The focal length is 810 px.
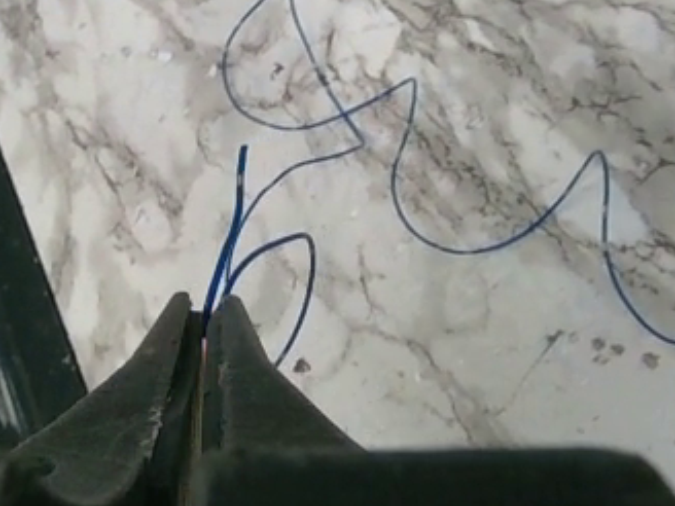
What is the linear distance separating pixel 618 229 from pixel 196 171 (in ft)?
0.739

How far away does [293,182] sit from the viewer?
40.6 cm

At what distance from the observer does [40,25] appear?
53.9 centimetres

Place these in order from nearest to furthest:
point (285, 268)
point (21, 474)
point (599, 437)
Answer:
1. point (21, 474)
2. point (599, 437)
3. point (285, 268)

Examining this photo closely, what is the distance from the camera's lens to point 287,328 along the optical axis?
40.0cm

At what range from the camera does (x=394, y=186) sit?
0.376 meters

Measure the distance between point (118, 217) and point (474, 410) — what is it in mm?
243

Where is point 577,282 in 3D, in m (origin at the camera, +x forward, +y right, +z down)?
(0.328, 0.093, 0.011)

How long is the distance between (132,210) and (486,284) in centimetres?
22.2

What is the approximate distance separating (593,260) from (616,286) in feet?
0.043

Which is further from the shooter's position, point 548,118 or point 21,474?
point 548,118

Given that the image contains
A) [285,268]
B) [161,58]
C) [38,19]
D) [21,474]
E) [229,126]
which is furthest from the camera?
[38,19]

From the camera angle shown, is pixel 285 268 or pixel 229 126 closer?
pixel 285 268

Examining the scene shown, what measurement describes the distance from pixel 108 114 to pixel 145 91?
0.110ft

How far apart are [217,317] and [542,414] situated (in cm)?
22.9

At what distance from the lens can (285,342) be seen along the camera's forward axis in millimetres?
400

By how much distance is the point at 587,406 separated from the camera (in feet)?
1.054

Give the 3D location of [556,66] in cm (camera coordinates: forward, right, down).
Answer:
(33.9, 8.9, -7.7)

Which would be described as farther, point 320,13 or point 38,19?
point 38,19

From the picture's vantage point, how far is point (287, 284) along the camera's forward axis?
40.3cm

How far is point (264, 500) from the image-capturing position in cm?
3.3

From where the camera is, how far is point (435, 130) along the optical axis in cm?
36.6

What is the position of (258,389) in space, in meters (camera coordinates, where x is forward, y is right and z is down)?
(0.098, -0.010, 0.016)
